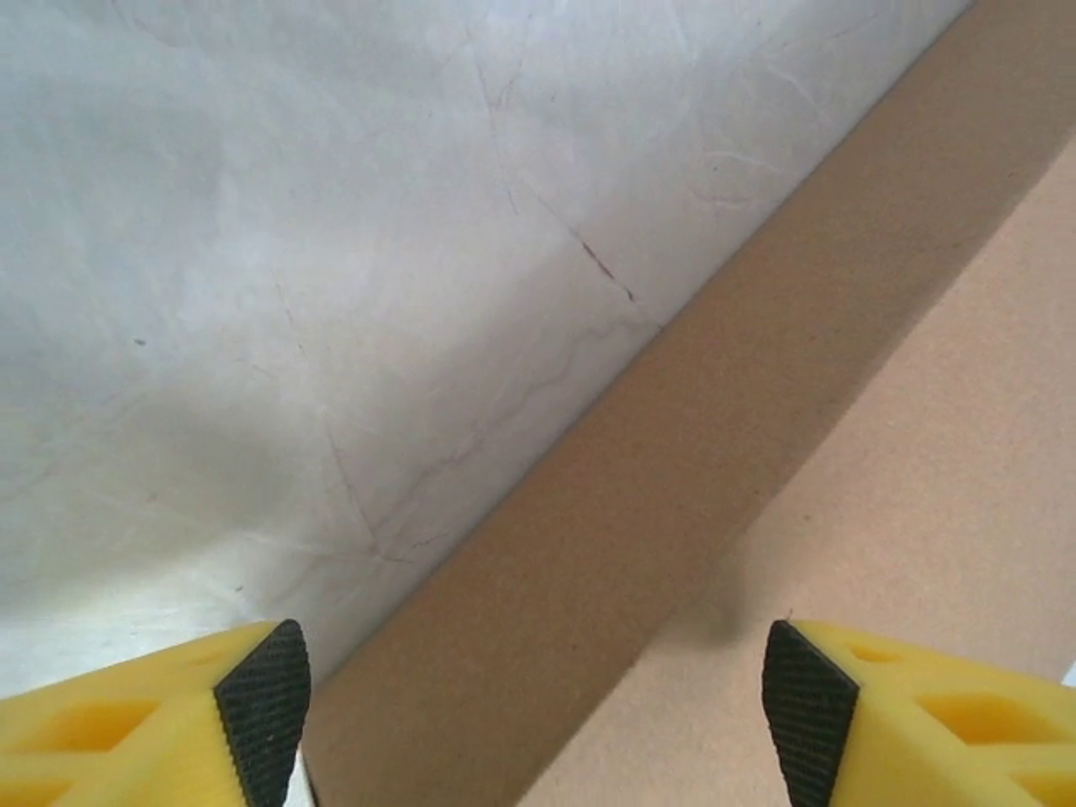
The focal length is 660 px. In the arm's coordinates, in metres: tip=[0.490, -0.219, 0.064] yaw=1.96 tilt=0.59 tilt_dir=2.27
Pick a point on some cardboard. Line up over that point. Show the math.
Cardboard: at (449, 710)
Spot straight below the gripper: (534, 655)
Gap right in the image ≈ -0.009 m
Gap up in the image ≈ -0.011 m
Image right, in the arm's axes = (cos(yaw), sin(yaw)) = (cos(1.96), sin(1.96)) = (-0.379, 0.925)
Image up, in the arm's axes = (-sin(yaw), cos(yaw)) = (-0.925, -0.379)
Move = gap right × image right + gap up × image up = -0.009 × (-0.379, 0.925) + (-0.011) × (-0.925, -0.379) = (0.014, -0.004) m
Target = tip + move = (0.490, -0.219) + (0.014, -0.004) = (0.504, -0.223) m
Distance to move = √(0.014² + (-0.004)²) = 0.015 m
Lined up before moving (within 0.02 m)? 0.015 < 0.02, so yes
